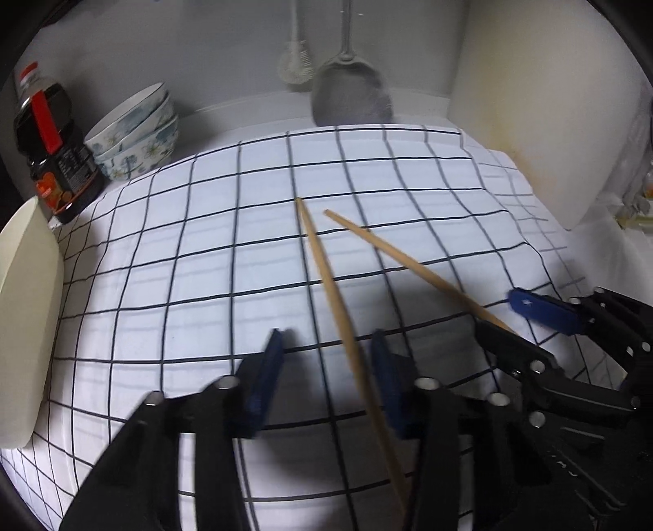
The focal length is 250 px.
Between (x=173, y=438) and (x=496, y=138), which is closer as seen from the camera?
(x=173, y=438)

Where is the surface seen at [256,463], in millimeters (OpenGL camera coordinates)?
(-34, -91, -91)

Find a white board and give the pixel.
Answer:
(543, 114)

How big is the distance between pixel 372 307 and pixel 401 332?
22 millimetres

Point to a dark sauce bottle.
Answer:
[53,151]

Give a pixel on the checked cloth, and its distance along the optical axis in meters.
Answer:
(204,266), 0.156 meters

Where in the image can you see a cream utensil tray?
(29,319)

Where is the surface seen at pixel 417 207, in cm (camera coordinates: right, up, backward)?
(7.3, 5.3, -18.7)

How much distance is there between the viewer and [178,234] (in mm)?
174

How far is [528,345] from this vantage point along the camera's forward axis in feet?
0.292

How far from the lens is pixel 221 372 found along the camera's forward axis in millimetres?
117

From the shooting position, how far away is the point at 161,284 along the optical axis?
148mm

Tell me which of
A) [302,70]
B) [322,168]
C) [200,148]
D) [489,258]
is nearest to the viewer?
[489,258]

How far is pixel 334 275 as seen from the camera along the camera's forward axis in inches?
5.96

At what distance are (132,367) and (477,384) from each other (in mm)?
205

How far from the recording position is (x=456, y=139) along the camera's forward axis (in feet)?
0.728

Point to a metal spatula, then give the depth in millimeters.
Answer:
(351, 94), 212 millimeters

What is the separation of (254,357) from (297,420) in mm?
40

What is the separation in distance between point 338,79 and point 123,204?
25.6 cm

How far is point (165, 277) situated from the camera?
0.151m

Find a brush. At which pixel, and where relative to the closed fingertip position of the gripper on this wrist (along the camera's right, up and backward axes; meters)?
(296, 65), offset (-0.037, 0.294, -0.102)

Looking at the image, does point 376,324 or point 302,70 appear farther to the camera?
point 302,70

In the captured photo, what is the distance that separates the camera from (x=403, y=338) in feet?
0.423
